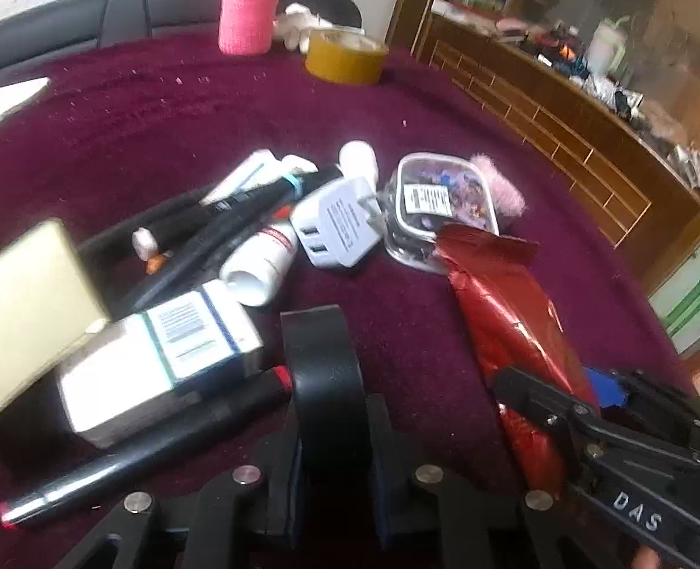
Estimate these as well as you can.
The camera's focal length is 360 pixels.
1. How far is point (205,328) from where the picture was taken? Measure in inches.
Roughly 4.7 in.
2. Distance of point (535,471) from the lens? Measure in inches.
5.1 in from the camera.
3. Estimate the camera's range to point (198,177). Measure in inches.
I'd estimate 8.9 in.
